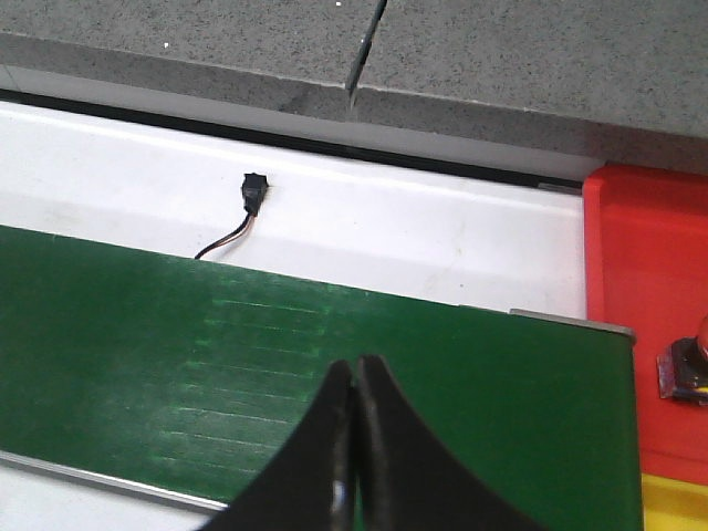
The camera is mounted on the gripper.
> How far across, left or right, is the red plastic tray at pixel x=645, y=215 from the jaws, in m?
0.252 meters to the right
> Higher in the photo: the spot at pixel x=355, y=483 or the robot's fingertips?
the robot's fingertips
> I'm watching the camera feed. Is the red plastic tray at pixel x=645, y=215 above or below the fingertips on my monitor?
above
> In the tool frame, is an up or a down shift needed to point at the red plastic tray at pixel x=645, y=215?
down
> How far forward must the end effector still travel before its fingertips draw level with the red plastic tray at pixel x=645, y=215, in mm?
365 millimeters
